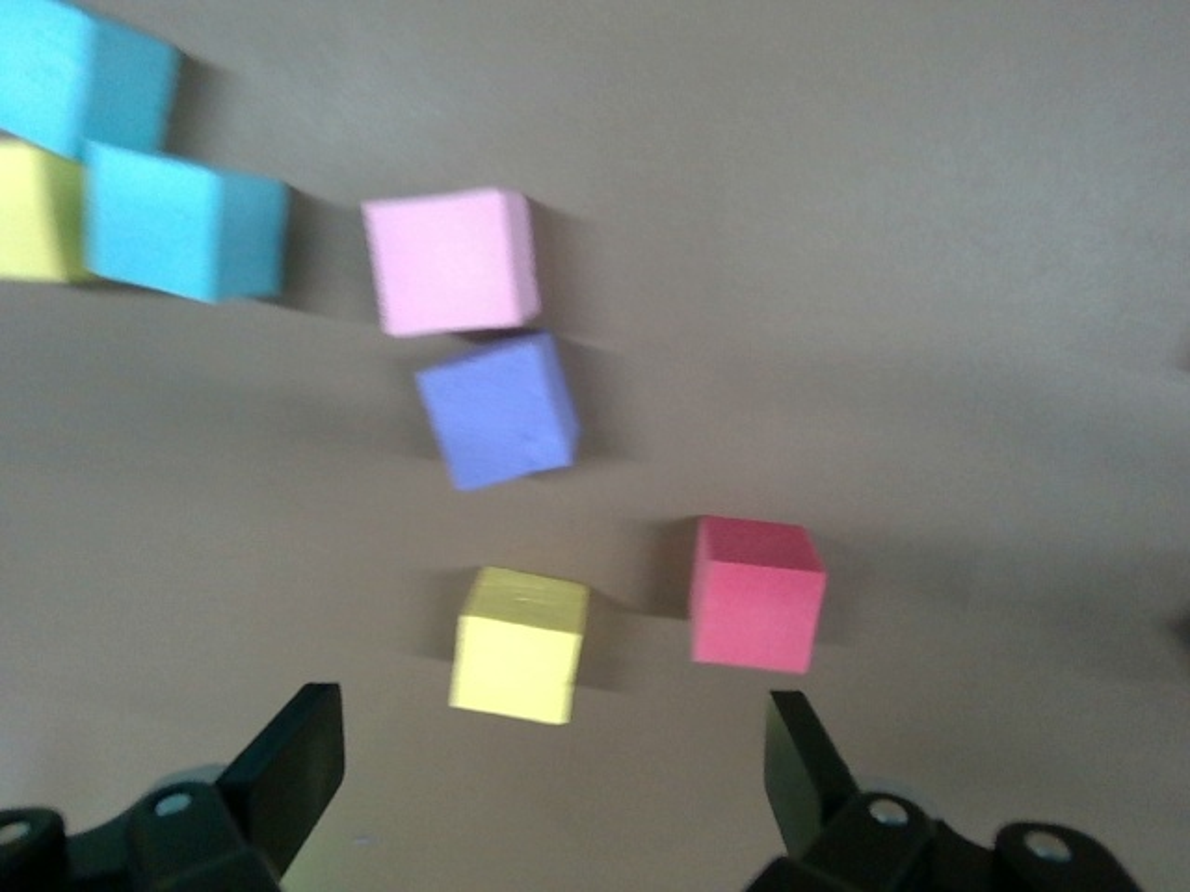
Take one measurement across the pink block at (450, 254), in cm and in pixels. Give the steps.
Physical size: about 6.0 cm
Edges: (444, 195), (458, 330)
Size in pixels = sqrt((458 - 444)^2 + (330 - 195)^2) = 136 px
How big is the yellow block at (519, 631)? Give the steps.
Physical size: about 7.9 cm
Edges: (506, 714), (529, 575)
Size in pixels = sqrt((529 - 506)^2 + (714 - 575)^2) = 141 px
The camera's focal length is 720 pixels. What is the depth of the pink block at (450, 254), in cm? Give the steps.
Distance from the camera = focal length * physical size / size in pixels = 720 * 6.0 / 136 = 31.8 cm
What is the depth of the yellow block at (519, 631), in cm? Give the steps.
Distance from the camera = focal length * physical size / size in pixels = 720 * 7.9 / 141 = 40.3 cm
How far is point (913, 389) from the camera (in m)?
0.390
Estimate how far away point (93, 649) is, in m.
0.472
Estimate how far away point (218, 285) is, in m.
0.340
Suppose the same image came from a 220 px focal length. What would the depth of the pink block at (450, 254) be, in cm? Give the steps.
Distance from the camera = focal length * physical size / size in pixels = 220 * 6.0 / 136 = 9.7 cm
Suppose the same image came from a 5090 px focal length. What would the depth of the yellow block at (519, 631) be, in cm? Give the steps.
Distance from the camera = focal length * physical size / size in pixels = 5090 * 7.9 / 141 = 285.2 cm
